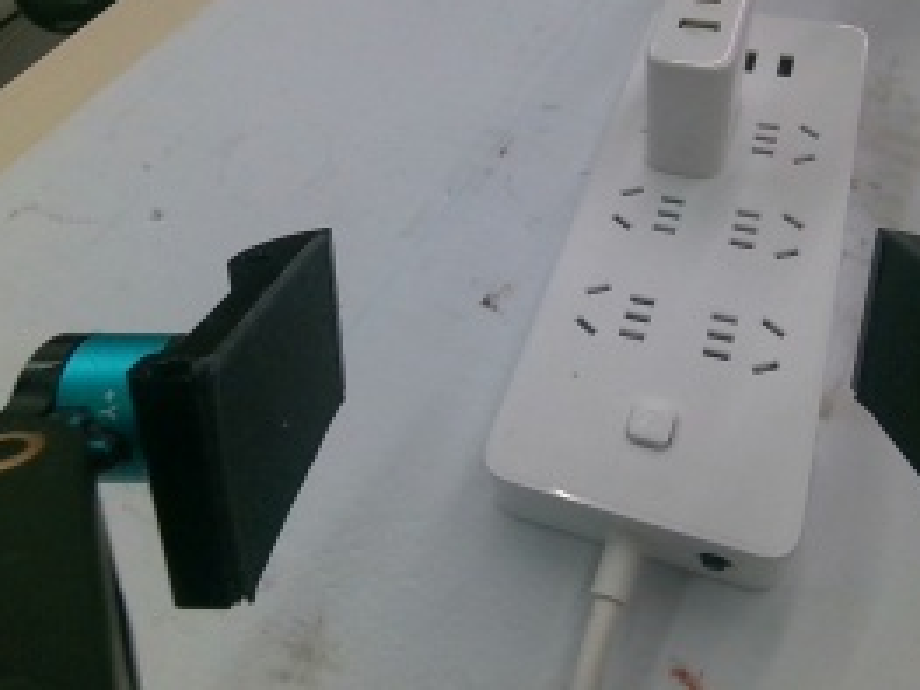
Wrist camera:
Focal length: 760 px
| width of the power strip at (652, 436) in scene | 0.085 m |
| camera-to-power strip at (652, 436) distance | 0.207 m |
